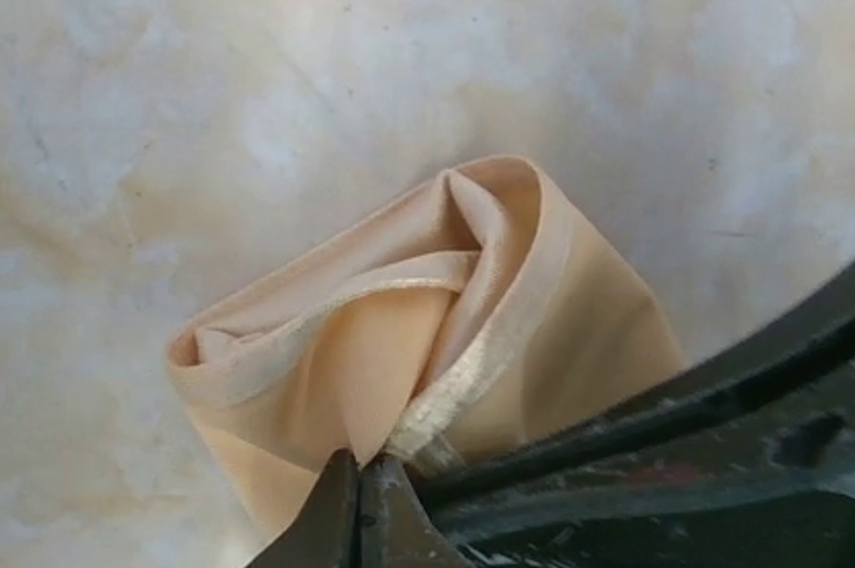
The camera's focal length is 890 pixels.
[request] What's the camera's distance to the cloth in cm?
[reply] around 14.4 centimeters
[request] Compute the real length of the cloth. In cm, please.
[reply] around 7.8 centimeters
